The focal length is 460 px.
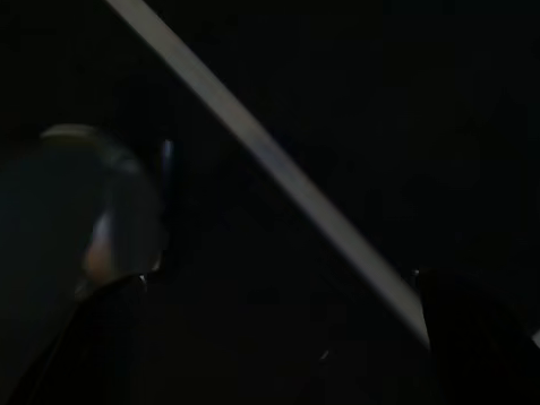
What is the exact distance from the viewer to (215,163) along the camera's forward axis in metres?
0.453

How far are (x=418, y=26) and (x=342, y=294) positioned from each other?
27.9cm

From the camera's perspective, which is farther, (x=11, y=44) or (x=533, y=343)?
(x=11, y=44)

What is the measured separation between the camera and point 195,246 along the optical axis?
17.53 inches

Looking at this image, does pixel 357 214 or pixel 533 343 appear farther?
pixel 357 214

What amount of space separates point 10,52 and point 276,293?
0.355 metres

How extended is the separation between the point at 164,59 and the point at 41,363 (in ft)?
1.370

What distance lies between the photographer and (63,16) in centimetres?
43.3

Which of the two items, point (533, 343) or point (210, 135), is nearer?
point (533, 343)

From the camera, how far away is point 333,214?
18.51 inches

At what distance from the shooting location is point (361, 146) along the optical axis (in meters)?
0.472

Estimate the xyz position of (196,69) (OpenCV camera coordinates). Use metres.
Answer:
(-0.073, -0.132, 0.451)

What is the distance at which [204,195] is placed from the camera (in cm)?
45.0

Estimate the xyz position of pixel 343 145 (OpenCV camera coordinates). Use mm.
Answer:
(74, -58, 470)

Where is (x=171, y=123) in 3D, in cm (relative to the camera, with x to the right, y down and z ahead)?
(-9.8, -7.8, 44.9)

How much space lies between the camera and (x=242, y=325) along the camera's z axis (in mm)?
457

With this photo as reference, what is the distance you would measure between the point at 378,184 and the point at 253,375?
0.759 feet

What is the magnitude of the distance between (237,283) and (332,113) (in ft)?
0.644

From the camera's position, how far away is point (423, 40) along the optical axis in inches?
18.38

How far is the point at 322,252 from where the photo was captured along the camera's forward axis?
0.470 m

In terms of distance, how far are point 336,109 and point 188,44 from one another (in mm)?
162
